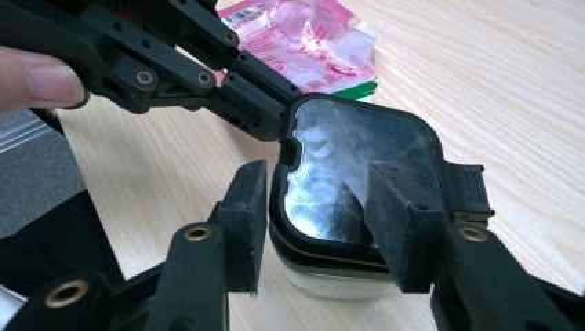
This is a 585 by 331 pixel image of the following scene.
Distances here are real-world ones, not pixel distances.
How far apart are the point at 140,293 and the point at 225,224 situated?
0.023 meters

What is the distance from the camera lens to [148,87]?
0.123 meters

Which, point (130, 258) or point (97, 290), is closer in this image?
point (97, 290)

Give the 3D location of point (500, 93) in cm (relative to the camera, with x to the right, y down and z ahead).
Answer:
(18.8, -6.5, 26.9)

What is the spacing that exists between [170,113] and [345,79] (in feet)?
0.534

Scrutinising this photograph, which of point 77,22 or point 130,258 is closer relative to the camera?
point 77,22

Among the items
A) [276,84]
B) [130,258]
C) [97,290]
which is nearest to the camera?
[97,290]

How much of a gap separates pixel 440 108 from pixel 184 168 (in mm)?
226

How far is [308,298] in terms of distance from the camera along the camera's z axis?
0.617 feet

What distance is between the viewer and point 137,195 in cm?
23.5

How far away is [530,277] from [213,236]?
6.3 cm

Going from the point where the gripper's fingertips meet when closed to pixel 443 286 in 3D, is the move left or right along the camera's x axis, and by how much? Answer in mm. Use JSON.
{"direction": "right", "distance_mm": 26}

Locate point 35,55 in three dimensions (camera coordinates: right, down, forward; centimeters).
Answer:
(-9.8, -4.2, 11.3)

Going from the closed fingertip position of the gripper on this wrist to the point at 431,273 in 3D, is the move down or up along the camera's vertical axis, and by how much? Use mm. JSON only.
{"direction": "down", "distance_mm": 20}

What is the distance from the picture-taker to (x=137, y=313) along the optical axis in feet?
0.205

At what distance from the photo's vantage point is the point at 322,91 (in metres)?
0.210

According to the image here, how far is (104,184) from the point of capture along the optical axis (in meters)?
0.242

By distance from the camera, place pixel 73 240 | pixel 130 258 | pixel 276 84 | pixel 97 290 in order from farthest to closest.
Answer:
pixel 73 240 > pixel 130 258 > pixel 276 84 > pixel 97 290

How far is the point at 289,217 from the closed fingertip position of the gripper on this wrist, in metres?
0.017

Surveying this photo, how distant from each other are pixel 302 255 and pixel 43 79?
0.121 meters

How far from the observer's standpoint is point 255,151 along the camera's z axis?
0.821ft

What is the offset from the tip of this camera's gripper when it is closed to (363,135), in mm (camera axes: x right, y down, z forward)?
(20, -18, 9)

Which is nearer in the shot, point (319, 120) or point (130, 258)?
point (319, 120)

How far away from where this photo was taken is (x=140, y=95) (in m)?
0.126

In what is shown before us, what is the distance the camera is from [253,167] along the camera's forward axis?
0.097 m

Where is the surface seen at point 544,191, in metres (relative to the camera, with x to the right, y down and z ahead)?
(0.184, 0.019, 0.218)

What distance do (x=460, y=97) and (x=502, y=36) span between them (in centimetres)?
10.7
